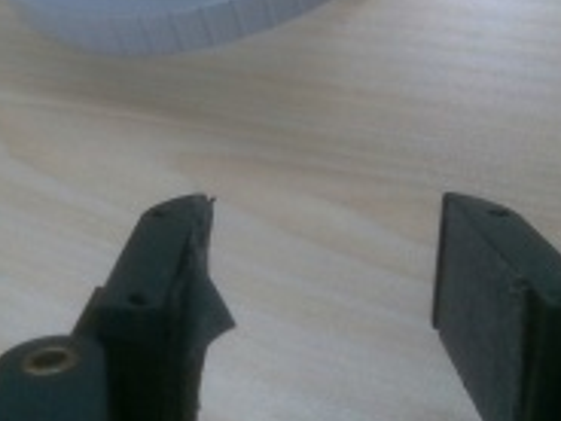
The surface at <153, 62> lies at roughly 22 cm from the camera.
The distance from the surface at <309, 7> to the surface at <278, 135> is 5 cm.
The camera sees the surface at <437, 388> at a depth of 14 cm.
